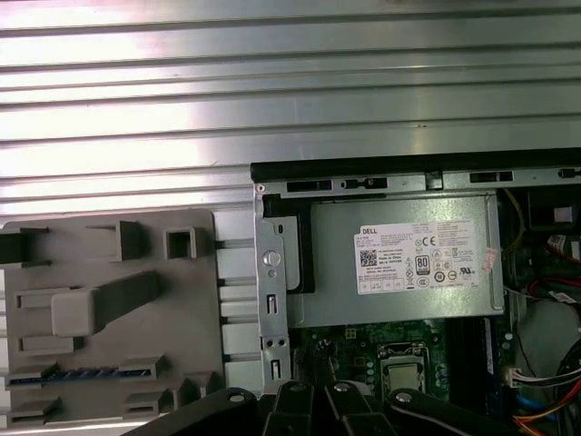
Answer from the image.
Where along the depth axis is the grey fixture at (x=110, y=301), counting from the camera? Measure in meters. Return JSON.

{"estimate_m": 0.264}

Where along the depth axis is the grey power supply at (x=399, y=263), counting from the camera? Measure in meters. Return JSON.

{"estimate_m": 0.225}

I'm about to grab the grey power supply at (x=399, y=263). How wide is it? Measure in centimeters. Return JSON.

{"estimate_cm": 7.6}

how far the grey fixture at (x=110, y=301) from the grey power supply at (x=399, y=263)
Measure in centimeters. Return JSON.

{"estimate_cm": 20.8}

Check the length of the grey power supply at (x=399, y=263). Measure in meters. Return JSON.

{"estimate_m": 0.109}

